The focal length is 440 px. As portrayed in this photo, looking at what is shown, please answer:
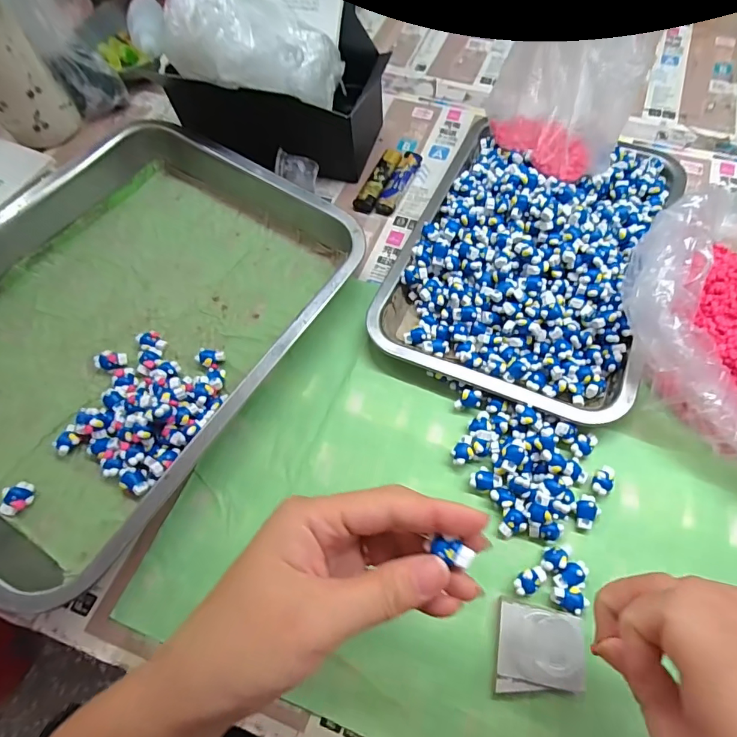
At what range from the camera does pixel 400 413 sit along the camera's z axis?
1.118 ft

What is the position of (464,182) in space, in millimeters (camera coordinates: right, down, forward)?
(89, -168, 406)

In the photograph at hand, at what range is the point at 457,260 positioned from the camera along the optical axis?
1.200ft

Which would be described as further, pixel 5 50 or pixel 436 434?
pixel 5 50

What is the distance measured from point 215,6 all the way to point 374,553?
1.390 feet

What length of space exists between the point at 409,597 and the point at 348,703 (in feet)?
0.423

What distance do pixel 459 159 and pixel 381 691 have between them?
1.477 ft

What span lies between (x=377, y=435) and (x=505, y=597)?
0.458ft

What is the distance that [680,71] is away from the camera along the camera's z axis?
50.9cm

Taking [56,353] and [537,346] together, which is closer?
[537,346]

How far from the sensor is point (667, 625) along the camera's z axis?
0.149 metres

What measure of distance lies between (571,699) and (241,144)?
0.531 meters

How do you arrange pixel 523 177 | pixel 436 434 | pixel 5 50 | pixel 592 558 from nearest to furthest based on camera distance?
pixel 592 558 → pixel 436 434 → pixel 523 177 → pixel 5 50

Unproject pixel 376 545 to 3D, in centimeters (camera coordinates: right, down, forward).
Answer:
(0.5, 8.6, 21.2)

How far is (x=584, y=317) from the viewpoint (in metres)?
0.334

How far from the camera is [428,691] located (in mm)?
249

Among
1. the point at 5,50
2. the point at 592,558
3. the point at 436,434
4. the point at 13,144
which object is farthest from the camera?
the point at 13,144

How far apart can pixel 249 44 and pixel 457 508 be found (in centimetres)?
39.2

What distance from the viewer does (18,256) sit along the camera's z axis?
1.338 feet

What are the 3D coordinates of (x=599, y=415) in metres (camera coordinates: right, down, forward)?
(0.168, 0.034, 0.306)

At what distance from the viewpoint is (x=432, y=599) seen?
184mm

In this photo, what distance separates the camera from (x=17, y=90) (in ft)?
1.441

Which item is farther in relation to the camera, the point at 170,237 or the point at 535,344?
the point at 170,237
